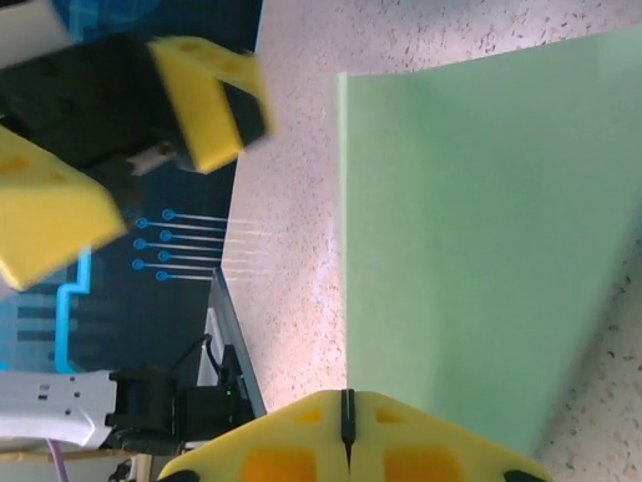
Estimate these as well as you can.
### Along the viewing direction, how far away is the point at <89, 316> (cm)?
82.7 cm.

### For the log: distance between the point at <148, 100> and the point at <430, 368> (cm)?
18.0 cm.

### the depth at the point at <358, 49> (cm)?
35.5 cm.

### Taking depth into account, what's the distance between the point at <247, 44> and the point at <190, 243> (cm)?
33.7 cm.

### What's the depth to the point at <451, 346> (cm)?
22.1 cm.

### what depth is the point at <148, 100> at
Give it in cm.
21.8 cm.

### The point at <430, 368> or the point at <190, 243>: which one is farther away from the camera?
The point at <190, 243>.

